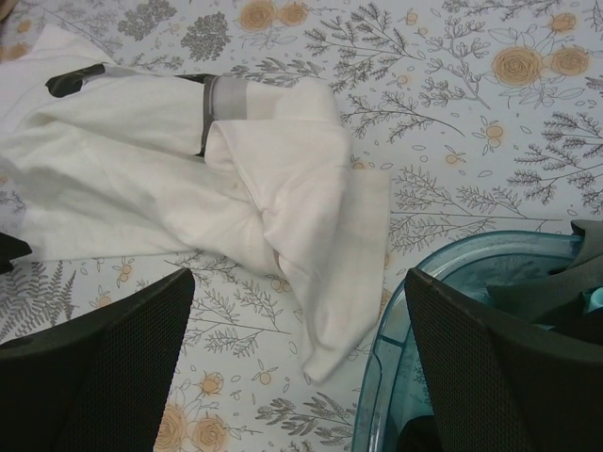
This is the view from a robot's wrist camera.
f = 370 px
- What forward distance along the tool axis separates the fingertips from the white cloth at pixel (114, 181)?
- For the fingertips to be even with the white cloth at pixel (114, 181), the arm must advance 6.3 inches.
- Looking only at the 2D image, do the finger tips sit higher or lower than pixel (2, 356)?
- The finger tips are higher in the 2D image.
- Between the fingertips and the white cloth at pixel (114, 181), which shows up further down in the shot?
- The fingertips are further down in the shot.
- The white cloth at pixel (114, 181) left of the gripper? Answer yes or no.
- Yes.
